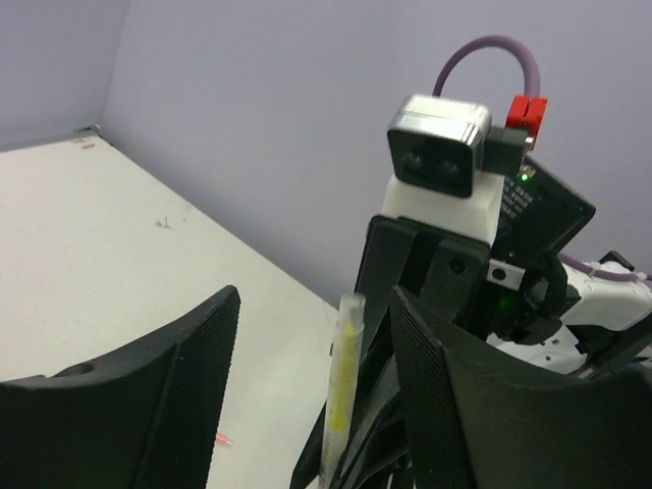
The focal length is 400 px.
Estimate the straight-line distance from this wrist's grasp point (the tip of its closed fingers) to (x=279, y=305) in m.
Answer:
0.572

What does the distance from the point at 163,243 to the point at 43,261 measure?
0.177 m

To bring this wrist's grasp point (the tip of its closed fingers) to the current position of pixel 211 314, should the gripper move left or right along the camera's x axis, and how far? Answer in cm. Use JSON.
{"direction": "left", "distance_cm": 2.8}

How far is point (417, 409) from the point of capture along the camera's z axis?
4.32 inches

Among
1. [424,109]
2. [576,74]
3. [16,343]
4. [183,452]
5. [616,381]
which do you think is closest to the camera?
[616,381]

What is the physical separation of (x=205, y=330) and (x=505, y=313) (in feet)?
0.788

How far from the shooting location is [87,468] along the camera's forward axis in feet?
0.201

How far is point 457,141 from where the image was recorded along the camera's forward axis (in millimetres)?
164

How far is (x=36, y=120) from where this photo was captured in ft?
2.320

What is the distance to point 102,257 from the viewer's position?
0.588m

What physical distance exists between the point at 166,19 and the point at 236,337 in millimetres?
584

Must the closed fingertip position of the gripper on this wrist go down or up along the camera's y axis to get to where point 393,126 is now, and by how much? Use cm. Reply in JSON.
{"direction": "up", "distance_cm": 7.8}

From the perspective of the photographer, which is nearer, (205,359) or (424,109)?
(205,359)

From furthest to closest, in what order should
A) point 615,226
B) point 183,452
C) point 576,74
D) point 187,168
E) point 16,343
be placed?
point 187,168, point 615,226, point 576,74, point 16,343, point 183,452

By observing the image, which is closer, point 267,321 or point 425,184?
point 425,184

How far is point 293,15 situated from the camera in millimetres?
643

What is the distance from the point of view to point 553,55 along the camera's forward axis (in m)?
0.550

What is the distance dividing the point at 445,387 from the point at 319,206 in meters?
0.687

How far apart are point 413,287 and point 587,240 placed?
0.576m

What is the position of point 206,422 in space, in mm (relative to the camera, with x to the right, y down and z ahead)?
(-36, 50, 112)

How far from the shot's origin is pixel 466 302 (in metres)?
0.175

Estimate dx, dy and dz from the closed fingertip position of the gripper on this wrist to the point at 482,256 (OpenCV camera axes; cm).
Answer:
(7.4, -2.1, 2.7)

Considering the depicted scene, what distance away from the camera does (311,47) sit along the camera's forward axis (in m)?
0.653

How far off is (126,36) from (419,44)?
556mm

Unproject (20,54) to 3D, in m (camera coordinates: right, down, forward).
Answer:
(-0.484, -0.300, 0.612)

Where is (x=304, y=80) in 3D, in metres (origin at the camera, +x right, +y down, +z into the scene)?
(-0.048, -0.285, 0.678)

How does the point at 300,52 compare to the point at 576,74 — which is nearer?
the point at 576,74
